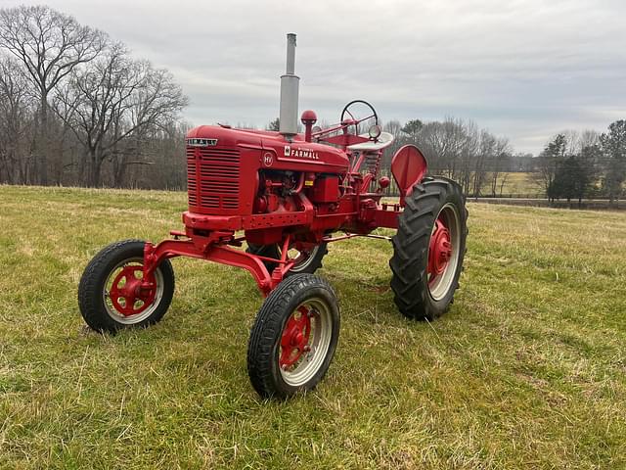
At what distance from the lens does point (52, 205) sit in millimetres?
11117

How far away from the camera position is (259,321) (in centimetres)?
238

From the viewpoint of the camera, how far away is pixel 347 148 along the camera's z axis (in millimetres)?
4641

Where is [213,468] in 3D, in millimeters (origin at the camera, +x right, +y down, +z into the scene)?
(-468, 1101, 1938)

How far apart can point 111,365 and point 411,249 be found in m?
2.43

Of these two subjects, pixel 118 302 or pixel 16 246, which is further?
pixel 16 246

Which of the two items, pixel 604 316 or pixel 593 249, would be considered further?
pixel 593 249

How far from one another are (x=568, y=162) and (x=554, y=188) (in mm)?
3127

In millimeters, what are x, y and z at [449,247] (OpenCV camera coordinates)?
(1392, 125, 4191)

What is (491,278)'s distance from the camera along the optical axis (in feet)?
18.0

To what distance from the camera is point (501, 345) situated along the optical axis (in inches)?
134

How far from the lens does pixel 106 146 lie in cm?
3403

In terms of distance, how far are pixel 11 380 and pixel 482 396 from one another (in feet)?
9.67

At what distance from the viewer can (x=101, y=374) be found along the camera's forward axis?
265cm

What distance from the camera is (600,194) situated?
43.1 meters

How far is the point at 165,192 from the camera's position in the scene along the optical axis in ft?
64.1

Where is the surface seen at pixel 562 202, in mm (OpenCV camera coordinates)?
(26291, -3447, 43219)

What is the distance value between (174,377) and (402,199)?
2866 mm

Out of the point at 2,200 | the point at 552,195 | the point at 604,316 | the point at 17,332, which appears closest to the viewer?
the point at 17,332

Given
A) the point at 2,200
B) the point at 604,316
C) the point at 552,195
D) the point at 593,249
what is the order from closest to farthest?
the point at 604,316 → the point at 593,249 → the point at 2,200 → the point at 552,195

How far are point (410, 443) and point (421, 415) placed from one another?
10.0 inches

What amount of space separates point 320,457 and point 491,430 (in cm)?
100

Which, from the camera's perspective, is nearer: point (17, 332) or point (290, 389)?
point (290, 389)
